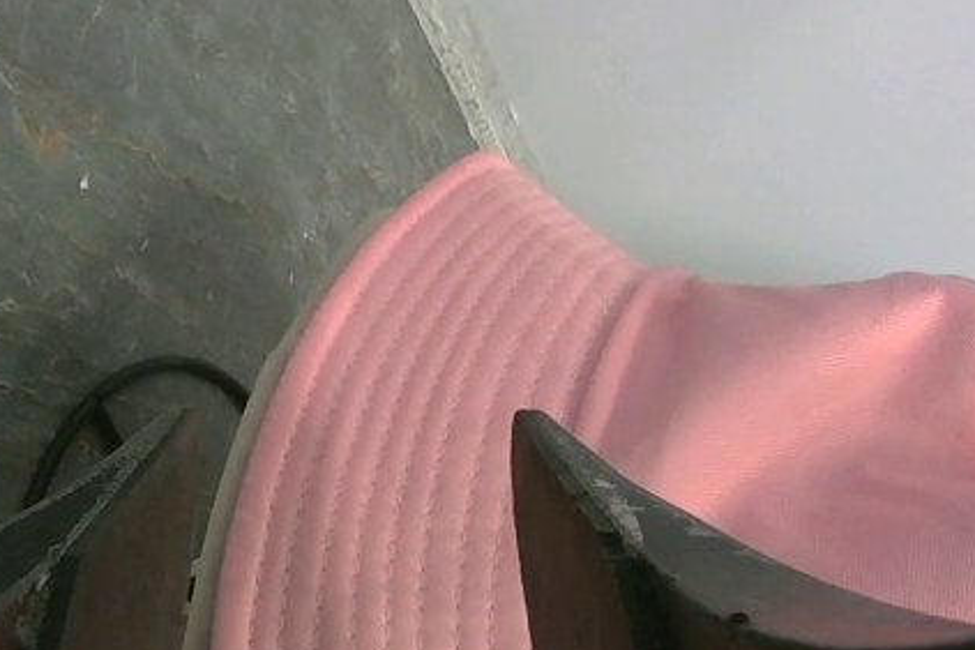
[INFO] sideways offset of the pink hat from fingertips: Right 10.7 centimetres
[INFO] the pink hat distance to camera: 18.1 centimetres
